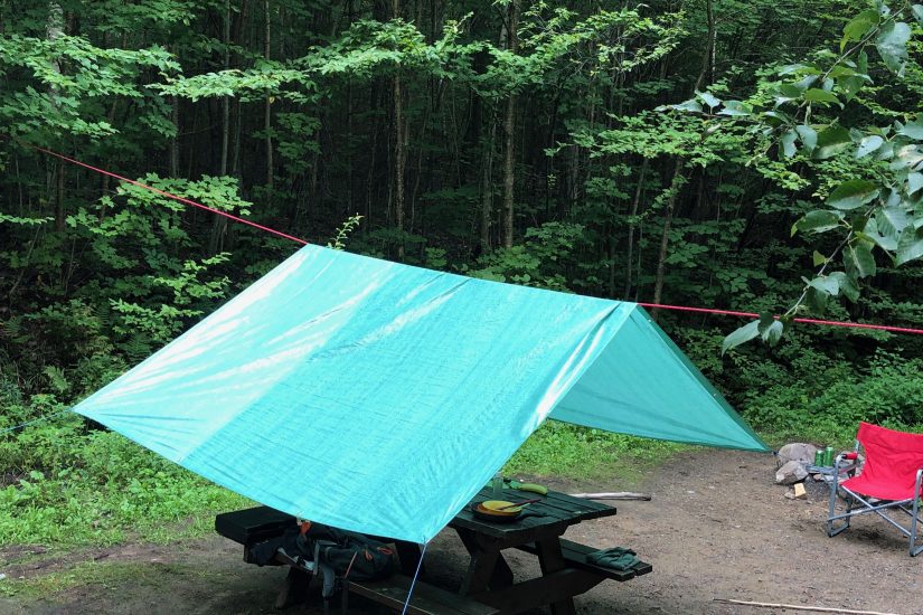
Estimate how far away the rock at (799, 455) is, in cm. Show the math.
Endpoints: (776, 453), (816, 453)
True size: about 32.0 cm
Size in pixels = 816 - 776 = 40 px
Focal length: about 860 px
Depth = focal length * true size / size in pixels = 860 * 32.0 / 40 = 688.0 cm
